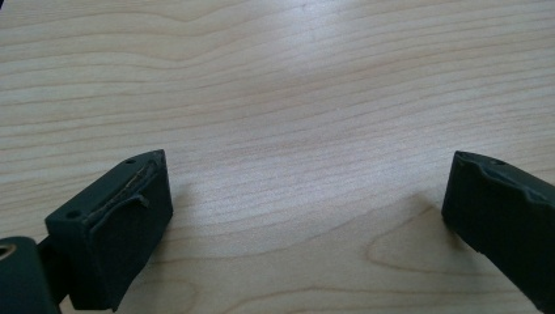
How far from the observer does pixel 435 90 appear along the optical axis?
0.12 metres

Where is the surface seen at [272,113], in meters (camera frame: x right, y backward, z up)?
(-0.002, -0.113, 0.018)

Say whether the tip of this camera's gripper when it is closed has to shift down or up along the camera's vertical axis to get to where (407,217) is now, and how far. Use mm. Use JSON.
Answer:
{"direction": "down", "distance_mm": 18}

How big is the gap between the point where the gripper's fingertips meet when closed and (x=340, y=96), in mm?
32

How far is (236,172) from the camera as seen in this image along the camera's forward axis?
0.337 ft

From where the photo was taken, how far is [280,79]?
0.12m

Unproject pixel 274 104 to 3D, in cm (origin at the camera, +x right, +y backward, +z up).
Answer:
(-0.1, -11.5, 2.1)

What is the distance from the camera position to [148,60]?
12.5 centimetres

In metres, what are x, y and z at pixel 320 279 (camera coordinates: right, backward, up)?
(0.013, -0.088, -0.038)

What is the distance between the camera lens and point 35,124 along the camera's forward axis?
0.366 ft

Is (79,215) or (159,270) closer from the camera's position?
(79,215)

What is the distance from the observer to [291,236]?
0.09m

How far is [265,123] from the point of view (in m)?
0.11

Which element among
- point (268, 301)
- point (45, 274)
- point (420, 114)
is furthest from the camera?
point (420, 114)

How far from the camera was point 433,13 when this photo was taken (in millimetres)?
136

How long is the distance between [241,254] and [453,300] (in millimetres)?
66

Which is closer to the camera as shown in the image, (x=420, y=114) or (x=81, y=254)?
(x=81, y=254)

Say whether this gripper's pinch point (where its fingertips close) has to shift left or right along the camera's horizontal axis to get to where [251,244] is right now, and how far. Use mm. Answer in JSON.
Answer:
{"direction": "left", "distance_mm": 18}

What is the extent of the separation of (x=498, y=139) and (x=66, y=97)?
0.568ft

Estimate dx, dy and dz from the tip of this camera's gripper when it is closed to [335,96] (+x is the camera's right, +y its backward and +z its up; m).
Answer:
(0.014, -0.005, 0.027)

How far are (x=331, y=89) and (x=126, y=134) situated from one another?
3.29 inches

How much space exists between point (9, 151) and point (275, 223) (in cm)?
10.4

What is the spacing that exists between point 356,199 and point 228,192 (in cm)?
4.5

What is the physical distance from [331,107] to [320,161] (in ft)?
0.08

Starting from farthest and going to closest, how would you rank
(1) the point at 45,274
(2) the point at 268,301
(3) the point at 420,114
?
1. (3) the point at 420,114
2. (2) the point at 268,301
3. (1) the point at 45,274

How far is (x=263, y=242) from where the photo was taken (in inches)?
3.64
